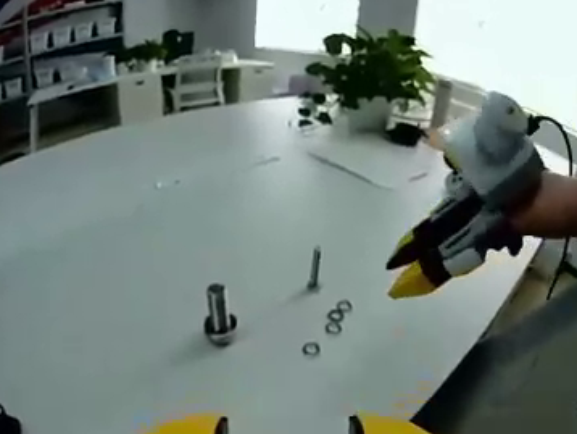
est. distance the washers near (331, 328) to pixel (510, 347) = 220 mm.
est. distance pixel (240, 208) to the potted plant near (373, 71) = 689 mm.
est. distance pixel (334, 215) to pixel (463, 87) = 2265 mm.
